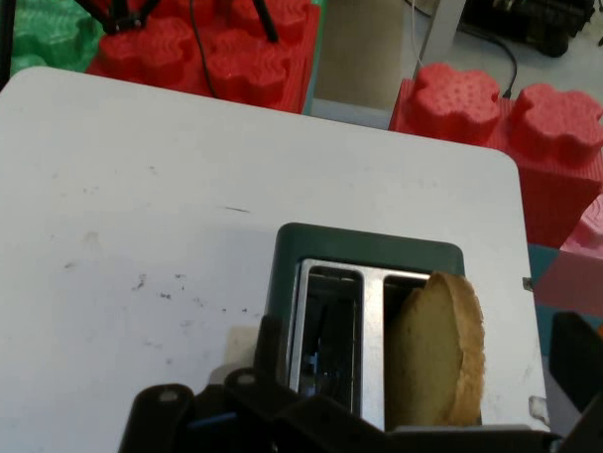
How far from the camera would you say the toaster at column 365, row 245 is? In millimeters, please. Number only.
392
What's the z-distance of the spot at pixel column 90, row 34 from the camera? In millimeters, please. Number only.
895
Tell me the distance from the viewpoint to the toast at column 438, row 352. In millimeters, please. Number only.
320
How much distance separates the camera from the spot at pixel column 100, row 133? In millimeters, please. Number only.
656
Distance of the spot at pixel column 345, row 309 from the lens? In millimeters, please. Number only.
412
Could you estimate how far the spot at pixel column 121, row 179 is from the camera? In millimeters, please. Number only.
618
